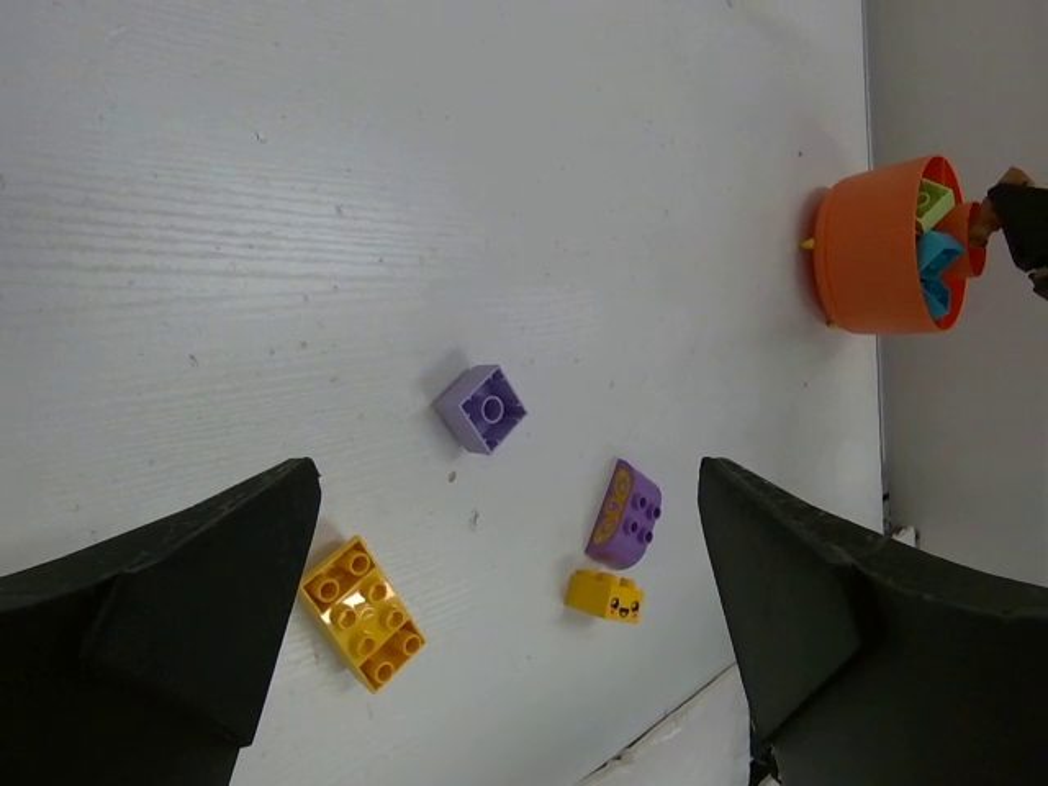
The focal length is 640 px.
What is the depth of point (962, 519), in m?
0.734
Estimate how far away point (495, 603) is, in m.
0.343
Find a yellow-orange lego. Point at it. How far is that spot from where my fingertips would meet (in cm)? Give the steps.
Where the fingertips would meet: at (503, 472), depth ~ 14.9 cm
Yellow-orange lego: at (347, 593), depth ~ 26.6 cm
Forward = object depth - fingertip depth = 26.6 - 14.9 = 11.7 cm
Right of the fingertips ~ -7.0 cm
Down from the fingertips ~ 6.4 cm
Total distance = sqrt(forward**2 + right**2 + down**2) = sqrt(11.7**2 + (-7.0)**2 + 6.4**2) = 15.1 cm
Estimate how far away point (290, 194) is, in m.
0.266
